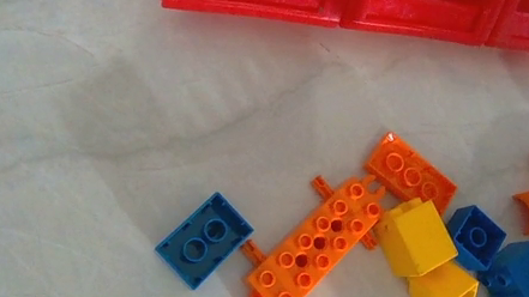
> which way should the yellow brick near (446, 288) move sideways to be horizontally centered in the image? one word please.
left
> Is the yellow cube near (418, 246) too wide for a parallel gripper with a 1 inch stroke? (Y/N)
Y
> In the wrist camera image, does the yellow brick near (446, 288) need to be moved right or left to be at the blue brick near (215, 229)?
left
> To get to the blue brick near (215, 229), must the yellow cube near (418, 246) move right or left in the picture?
left
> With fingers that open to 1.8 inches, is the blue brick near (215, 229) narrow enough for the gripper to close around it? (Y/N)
Y
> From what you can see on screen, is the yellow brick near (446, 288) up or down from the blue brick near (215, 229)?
down
